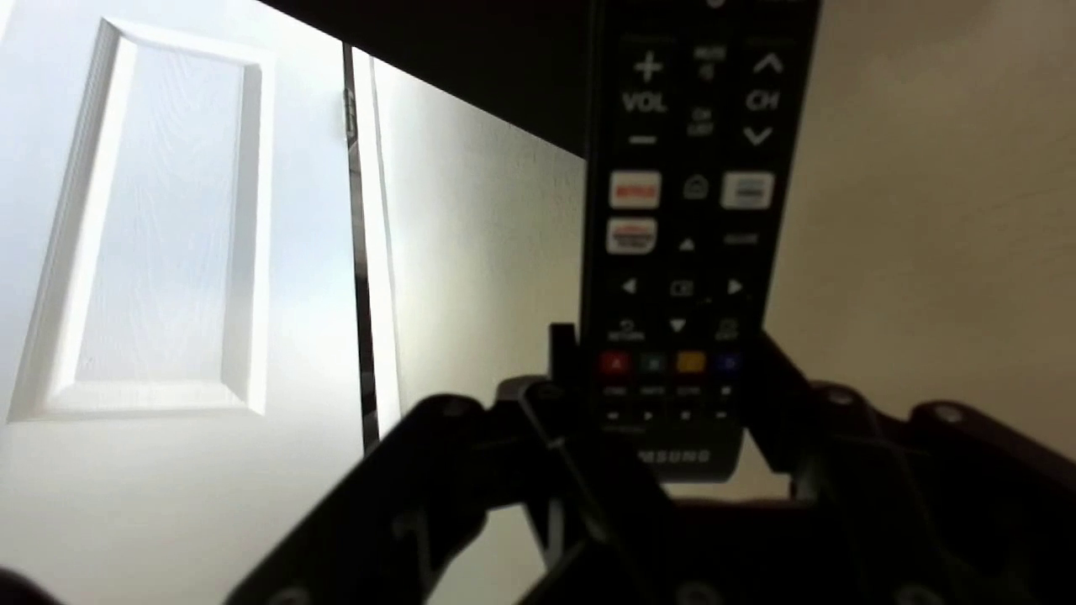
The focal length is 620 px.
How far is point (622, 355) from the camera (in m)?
0.15
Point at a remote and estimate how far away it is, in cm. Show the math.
Position in the image: (690, 218)
Edges: (584, 232), (776, 242)
Apparent span = sqrt((776 - 584)**2 + (242 - 232)**2) = 192 px
Actual span ~ 4.3 cm
Distance from the camera = focal length * actual span / apparent span = 620 * 4.3 / 192 = 13.9 cm
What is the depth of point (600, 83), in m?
0.12
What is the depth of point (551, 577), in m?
0.08
